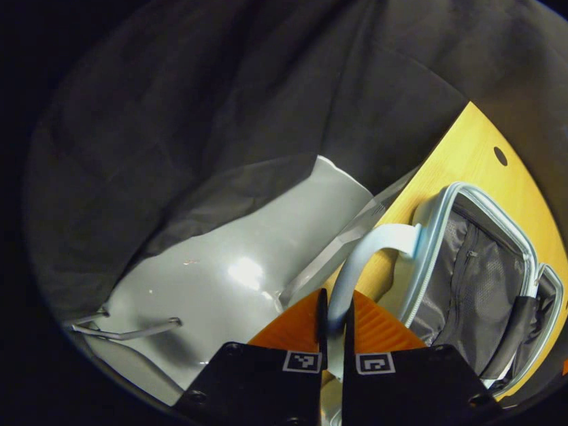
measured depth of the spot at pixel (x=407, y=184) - 22.9 cm
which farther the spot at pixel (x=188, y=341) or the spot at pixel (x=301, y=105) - the spot at pixel (x=188, y=341)
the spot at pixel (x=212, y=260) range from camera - 84.1 cm
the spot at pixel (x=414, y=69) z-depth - 38.9 cm
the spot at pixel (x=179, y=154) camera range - 48.3 cm
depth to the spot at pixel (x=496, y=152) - 29.2 cm
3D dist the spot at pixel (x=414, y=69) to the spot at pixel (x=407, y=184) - 47.5 cm
